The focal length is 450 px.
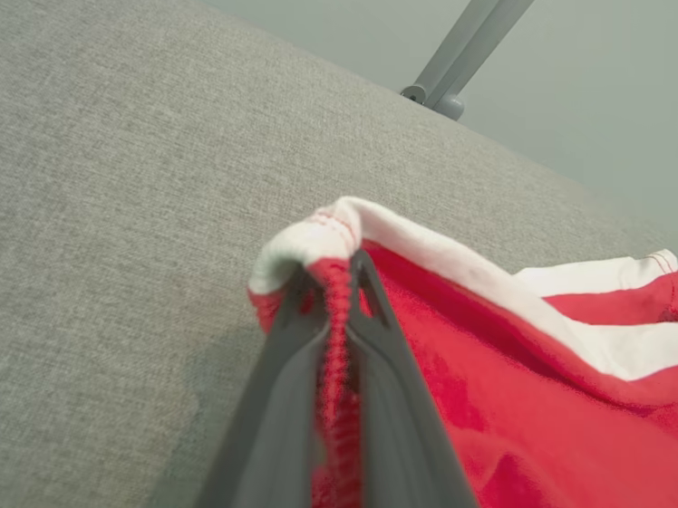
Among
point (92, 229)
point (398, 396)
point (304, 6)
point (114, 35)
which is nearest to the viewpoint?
point (398, 396)

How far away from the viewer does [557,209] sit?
292mm

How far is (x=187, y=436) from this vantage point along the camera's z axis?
0.12m

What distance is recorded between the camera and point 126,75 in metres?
0.18

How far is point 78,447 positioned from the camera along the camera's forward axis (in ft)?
0.34

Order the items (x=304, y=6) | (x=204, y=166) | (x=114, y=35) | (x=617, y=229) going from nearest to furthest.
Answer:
(x=204, y=166) → (x=114, y=35) → (x=617, y=229) → (x=304, y=6)

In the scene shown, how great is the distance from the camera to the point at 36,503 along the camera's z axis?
3.74 inches

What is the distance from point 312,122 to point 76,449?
0.553 ft

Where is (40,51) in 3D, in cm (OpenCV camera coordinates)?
(-11.8, -8.0, 16.4)

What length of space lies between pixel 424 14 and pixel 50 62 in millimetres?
485

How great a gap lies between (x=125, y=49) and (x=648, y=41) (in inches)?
25.32

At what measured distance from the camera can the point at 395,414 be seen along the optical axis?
0.217ft

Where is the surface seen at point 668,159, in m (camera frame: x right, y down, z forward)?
(0.524, -0.151, 0.704)

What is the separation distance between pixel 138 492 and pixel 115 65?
0.532 feet

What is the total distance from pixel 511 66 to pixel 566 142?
0.565 ft

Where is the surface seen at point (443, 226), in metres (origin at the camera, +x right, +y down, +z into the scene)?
(0.050, -0.013, 0.215)

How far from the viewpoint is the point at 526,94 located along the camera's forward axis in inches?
24.82

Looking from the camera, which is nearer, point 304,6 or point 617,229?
point 617,229

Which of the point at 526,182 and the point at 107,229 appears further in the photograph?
the point at 526,182

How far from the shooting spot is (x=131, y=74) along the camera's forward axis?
0.18 metres

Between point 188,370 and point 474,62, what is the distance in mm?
598

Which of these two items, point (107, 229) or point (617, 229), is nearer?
point (107, 229)

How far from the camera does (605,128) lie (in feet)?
2.18
